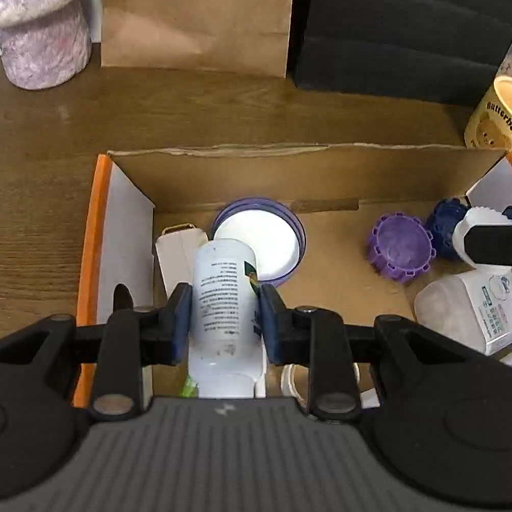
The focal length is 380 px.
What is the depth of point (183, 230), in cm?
24.1
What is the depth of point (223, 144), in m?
0.34
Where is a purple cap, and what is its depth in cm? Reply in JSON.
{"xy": [399, 247], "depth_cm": 26.3}
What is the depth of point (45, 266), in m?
0.27
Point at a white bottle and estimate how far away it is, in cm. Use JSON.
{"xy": [223, 297], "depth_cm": 13.9}
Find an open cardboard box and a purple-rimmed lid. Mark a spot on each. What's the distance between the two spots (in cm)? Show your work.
Open cardboard box: at (279, 171), depth: about 27.0 cm
Purple-rimmed lid: at (282, 236), depth: about 27.8 cm
Gap in the image plane: about 4.8 cm
Depth gap = 27.8 - 27.0 = 0.8 cm
Distance = sqrt(gap in the image plane^2 + depth gap^2) = sqrt(4.8^2 + 0.8^2) = 4.9 cm
